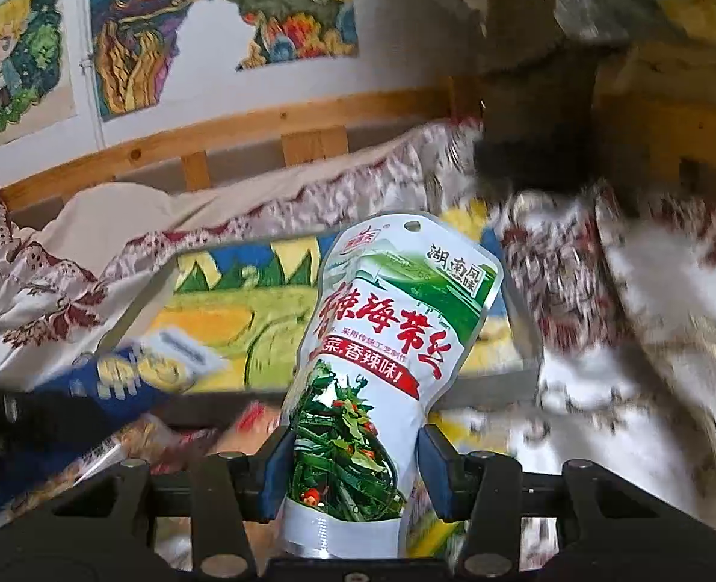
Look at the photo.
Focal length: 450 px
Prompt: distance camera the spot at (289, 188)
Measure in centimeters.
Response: 72.1

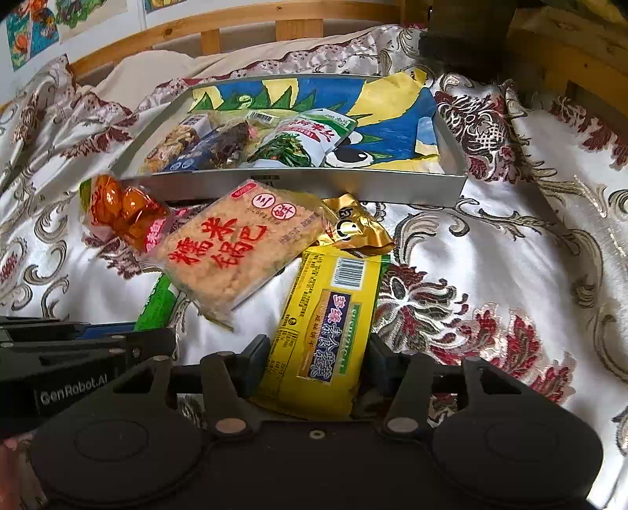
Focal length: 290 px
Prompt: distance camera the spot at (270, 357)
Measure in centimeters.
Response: 13.1

